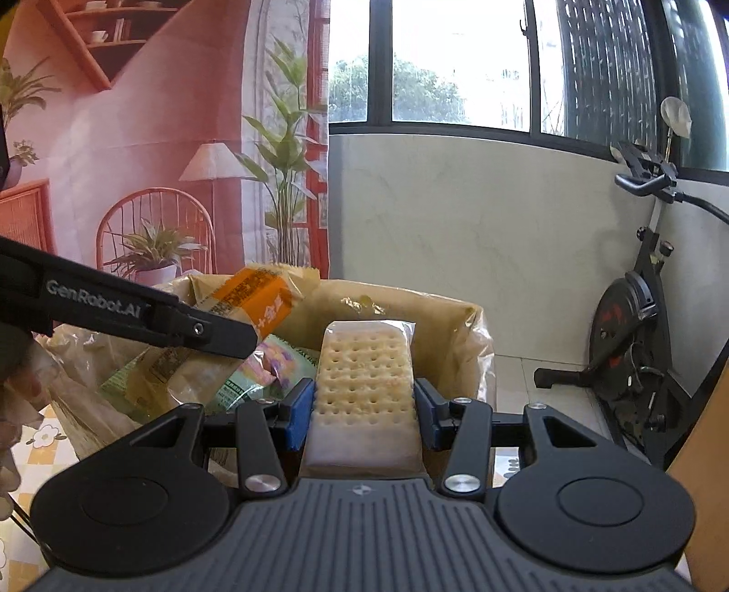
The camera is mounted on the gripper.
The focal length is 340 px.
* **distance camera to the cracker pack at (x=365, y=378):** 5.0 in
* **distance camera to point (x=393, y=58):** 53.2 in
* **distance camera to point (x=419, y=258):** 59.7 in
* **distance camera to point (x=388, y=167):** 55.9 in
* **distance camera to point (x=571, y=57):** 42.1 in
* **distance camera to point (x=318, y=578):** 1.4 in
